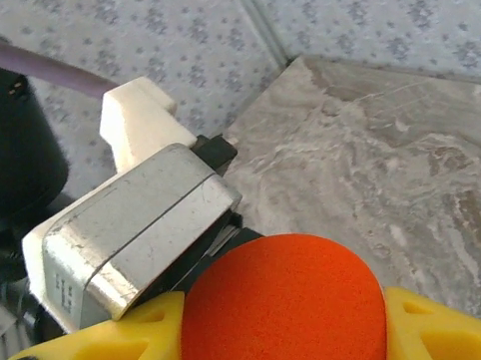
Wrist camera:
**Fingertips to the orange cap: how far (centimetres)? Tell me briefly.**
My estimate: 1.5 cm.

